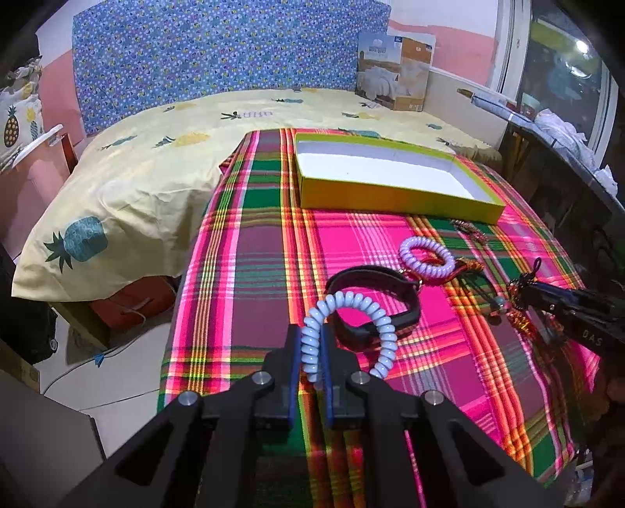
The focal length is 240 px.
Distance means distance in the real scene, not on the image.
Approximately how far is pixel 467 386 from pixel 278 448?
0.408 ft

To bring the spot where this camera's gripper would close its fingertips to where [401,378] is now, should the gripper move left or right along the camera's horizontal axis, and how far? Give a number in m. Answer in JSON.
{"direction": "right", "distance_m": 0.056}

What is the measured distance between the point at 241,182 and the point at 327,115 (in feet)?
2.535

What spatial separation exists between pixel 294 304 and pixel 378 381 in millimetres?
91

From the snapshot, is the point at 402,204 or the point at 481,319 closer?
the point at 481,319

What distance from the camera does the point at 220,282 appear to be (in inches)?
6.29

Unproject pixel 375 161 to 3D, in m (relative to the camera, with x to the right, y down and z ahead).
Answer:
(0.101, -0.163, 0.329)

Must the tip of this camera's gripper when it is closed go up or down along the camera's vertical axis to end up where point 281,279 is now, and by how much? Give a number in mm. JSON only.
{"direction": "up", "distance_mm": 27}

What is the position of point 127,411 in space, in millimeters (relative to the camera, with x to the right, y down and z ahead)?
(-514, 405, 442)

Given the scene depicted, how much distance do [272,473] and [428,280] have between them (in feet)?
0.569

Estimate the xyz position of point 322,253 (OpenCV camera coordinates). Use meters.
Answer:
(0.010, -0.012, 0.189)

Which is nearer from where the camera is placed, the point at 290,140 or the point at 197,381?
the point at 197,381

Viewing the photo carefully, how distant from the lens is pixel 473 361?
5.25 inches

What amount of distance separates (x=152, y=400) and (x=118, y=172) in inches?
23.71

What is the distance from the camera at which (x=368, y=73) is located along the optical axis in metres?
1.146

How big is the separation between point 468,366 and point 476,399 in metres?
0.026

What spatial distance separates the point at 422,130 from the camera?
2.896ft

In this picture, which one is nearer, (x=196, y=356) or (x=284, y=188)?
(x=196, y=356)

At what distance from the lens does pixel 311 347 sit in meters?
0.112

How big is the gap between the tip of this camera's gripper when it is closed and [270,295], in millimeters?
41

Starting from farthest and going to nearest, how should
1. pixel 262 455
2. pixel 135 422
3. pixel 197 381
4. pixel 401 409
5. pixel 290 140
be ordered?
pixel 135 422, pixel 290 140, pixel 197 381, pixel 262 455, pixel 401 409

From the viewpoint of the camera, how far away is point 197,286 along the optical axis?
0.156 m

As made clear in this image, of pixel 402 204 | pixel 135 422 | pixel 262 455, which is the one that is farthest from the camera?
pixel 135 422

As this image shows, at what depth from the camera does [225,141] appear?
52.6 centimetres

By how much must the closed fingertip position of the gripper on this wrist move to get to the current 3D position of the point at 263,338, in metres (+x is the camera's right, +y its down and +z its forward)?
(-0.027, 0.007, 0.006)

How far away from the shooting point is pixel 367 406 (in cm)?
6.2

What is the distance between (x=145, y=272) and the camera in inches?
17.71
